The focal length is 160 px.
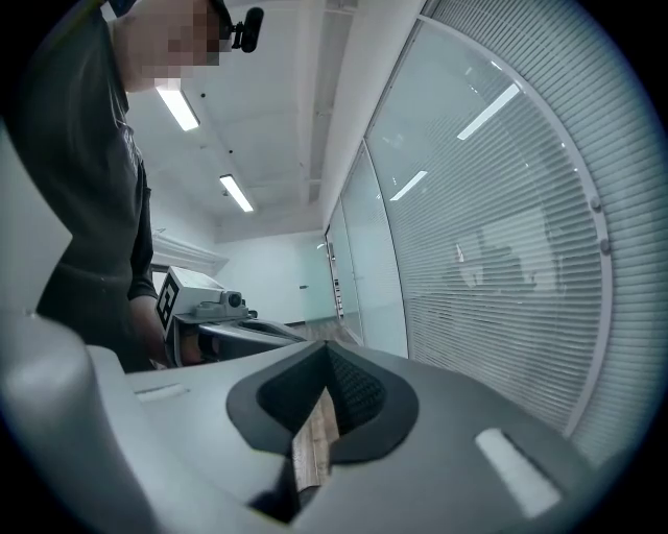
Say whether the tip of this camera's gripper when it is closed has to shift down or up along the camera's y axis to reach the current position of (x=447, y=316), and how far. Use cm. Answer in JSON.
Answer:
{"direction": "down", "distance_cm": 24.6}

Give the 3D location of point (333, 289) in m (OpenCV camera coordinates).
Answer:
(0.005, 0.637, 3.960)

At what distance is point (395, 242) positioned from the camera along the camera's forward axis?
1203mm

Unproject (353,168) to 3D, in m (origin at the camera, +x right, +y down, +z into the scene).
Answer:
(0.243, -1.166, 1.728)

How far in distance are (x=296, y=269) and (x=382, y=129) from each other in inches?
136.46

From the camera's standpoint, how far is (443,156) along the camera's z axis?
617mm

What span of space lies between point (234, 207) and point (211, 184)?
1015mm

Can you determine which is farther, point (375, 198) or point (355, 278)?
point (355, 278)

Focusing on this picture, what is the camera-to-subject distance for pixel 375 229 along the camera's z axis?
1.486 meters

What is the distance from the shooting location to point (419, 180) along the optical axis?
0.827 metres

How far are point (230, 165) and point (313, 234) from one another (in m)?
2.568

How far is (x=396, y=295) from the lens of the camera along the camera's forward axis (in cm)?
126.5

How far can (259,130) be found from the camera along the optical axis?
6.442 ft

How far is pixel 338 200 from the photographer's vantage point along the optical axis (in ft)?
8.347

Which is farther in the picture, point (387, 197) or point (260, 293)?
point (260, 293)

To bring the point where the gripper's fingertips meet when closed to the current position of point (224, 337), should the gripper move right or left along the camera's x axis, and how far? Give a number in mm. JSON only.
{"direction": "left", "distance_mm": 91}

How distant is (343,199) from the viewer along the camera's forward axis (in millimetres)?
2285

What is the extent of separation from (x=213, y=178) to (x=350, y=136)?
2.938 metres

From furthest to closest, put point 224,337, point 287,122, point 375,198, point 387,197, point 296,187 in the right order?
1. point 296,187
2. point 287,122
3. point 375,198
4. point 387,197
5. point 224,337

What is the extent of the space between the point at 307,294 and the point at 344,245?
185.2 cm

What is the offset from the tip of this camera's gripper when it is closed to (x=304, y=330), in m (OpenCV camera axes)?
(-0.670, 1.484, 3.378)

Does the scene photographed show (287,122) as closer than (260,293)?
Yes

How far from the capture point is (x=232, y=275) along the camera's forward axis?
3.683 metres

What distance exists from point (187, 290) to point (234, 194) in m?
3.764

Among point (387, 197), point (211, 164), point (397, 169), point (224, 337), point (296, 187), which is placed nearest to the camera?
point (224, 337)

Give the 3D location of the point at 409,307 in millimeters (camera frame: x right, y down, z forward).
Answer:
(583, 326, 1109)

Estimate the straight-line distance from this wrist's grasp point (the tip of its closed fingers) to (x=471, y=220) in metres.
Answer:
0.822
